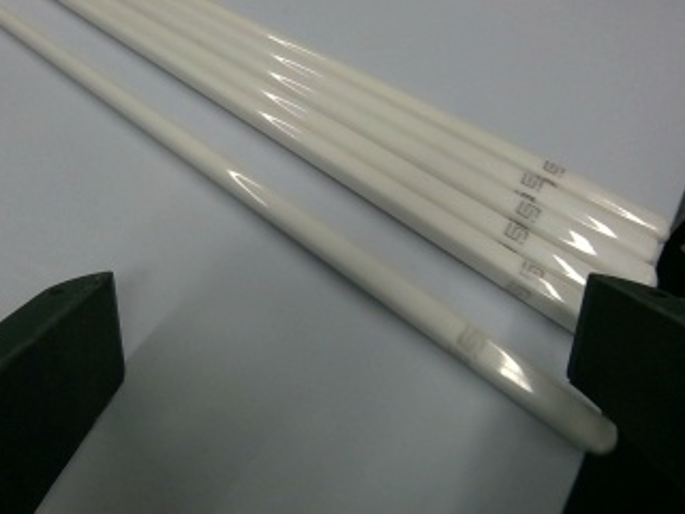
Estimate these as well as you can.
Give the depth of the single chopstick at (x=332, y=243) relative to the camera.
Roughly 11.5 centimetres from the viewpoint.
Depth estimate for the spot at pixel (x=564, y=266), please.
Looks like 11.3 centimetres.
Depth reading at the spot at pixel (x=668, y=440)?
7.2 centimetres from the camera.
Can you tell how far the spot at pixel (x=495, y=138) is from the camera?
The depth is 13.1 centimetres.
